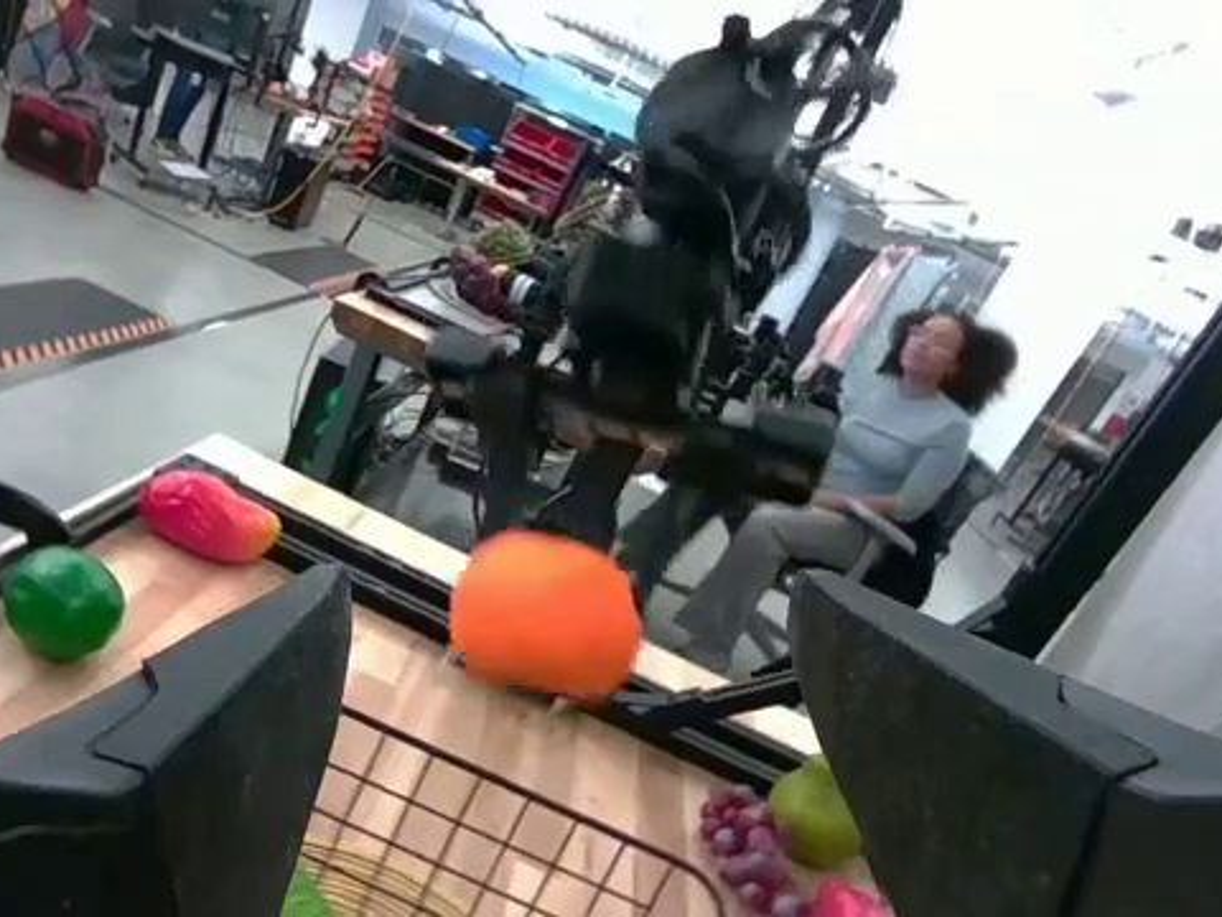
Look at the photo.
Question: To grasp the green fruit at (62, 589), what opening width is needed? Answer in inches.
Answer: approximately 3.0 inches

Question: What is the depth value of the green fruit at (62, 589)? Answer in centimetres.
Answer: approximately 53.6 centimetres

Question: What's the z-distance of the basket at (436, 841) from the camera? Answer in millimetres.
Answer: approximately 546 millimetres

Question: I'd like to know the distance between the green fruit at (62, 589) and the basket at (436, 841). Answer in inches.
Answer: approximately 11.7 inches

